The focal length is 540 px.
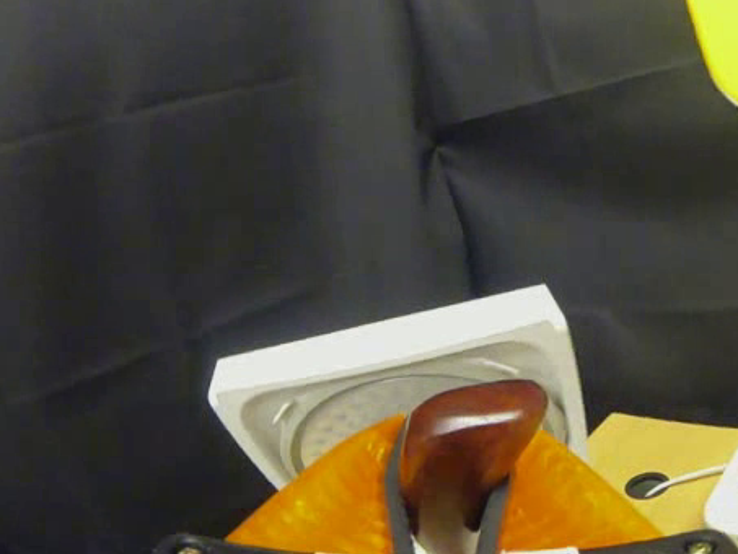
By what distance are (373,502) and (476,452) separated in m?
0.026

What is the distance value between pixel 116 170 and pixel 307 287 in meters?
0.379

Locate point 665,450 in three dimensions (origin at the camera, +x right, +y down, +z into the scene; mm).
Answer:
(367, 274, 571)

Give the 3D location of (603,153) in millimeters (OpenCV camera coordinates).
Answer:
(318, -184, 642)

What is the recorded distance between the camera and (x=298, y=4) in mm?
822

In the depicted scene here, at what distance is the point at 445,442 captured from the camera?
4.10 inches

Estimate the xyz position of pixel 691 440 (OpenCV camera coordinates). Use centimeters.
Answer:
(40.1, 26.2, 56.0)

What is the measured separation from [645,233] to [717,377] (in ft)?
0.855

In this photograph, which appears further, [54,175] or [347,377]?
[54,175]

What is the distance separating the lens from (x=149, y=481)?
753mm

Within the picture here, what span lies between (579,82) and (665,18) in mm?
165

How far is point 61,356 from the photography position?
0.689m

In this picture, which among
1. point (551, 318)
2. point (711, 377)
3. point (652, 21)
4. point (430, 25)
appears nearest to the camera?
point (551, 318)

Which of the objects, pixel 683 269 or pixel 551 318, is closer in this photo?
pixel 551 318

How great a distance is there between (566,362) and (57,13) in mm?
871

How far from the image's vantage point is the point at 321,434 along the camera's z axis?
1.051 feet

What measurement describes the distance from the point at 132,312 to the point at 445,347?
612 mm

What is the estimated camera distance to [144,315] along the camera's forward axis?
0.750m

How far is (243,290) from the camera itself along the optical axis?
0.830m

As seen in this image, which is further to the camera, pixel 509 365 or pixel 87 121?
pixel 87 121

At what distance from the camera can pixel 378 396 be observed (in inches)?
11.98

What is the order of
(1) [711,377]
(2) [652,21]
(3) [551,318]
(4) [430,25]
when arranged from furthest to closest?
1. (4) [430,25]
2. (1) [711,377]
3. (2) [652,21]
4. (3) [551,318]

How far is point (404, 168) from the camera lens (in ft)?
2.773
